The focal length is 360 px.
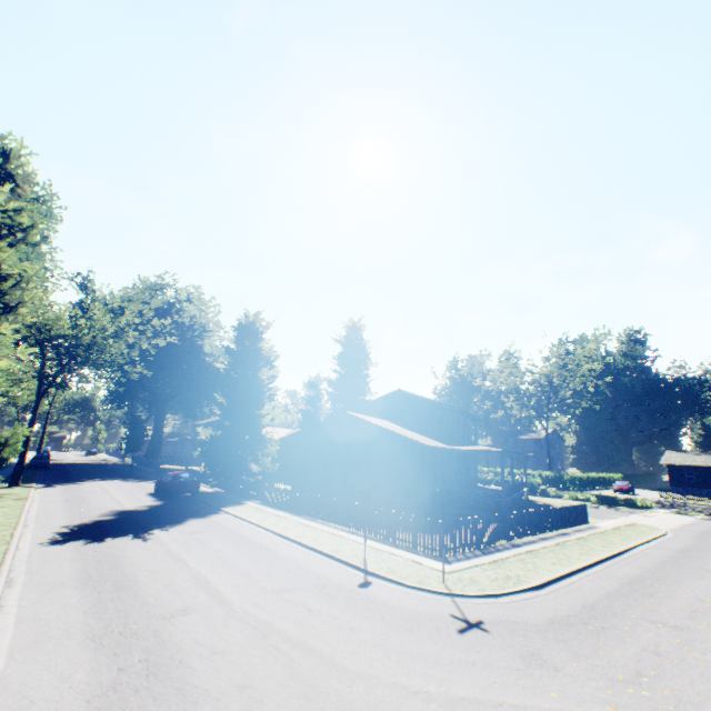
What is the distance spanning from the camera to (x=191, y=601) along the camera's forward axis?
28.2 ft

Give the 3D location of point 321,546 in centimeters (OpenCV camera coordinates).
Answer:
(-132, 744, 1388)

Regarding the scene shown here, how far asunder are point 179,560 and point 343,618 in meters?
6.56

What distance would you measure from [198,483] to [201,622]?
2027 centimetres

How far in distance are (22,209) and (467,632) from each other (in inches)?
860

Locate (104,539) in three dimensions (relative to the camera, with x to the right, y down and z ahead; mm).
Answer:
(-9623, 7063, 13656)

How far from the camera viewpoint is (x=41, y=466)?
41.0m

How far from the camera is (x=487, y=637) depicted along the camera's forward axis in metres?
7.57

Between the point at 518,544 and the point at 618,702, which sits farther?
the point at 518,544

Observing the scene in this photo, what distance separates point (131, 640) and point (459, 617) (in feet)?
23.0

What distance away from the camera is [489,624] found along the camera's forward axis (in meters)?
8.14

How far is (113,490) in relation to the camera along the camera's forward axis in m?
27.2

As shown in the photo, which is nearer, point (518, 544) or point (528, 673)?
point (528, 673)

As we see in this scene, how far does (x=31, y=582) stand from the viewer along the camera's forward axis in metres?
9.30

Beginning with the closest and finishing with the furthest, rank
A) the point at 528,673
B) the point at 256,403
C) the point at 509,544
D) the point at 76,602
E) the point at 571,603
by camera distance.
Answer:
the point at 528,673, the point at 76,602, the point at 571,603, the point at 509,544, the point at 256,403

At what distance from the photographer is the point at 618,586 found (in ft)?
37.2

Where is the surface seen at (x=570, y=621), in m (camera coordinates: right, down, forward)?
(5.16, 6.39, 8.53)

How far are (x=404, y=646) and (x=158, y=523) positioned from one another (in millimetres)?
14272

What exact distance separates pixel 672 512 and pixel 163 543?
126 feet

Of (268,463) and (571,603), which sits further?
(268,463)

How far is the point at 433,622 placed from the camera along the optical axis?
8109 mm

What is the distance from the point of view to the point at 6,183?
14234 millimetres

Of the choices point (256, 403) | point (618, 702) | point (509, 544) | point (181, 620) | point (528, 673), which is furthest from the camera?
point (256, 403)
